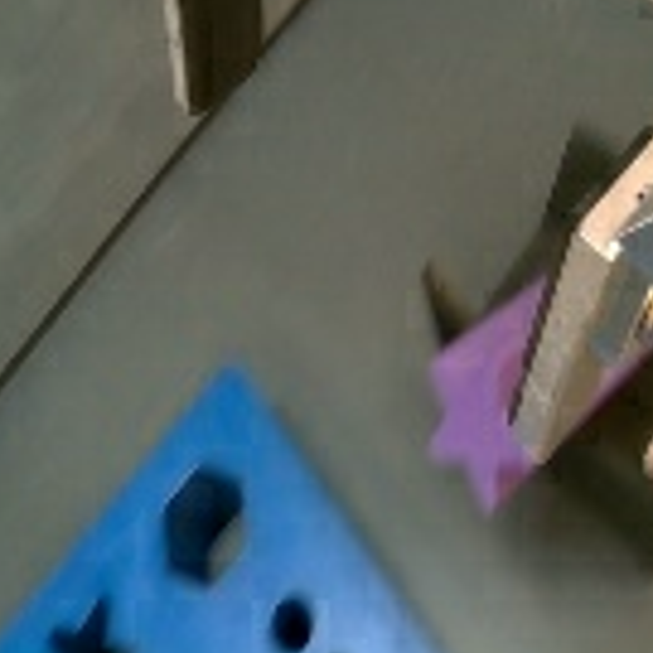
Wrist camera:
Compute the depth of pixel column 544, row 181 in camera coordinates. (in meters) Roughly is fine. 0.41 meters
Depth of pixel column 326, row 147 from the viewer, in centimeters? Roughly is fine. 46 centimeters
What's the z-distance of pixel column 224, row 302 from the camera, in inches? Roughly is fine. 17 inches
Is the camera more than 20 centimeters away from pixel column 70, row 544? Yes
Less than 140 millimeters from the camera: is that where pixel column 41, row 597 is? No
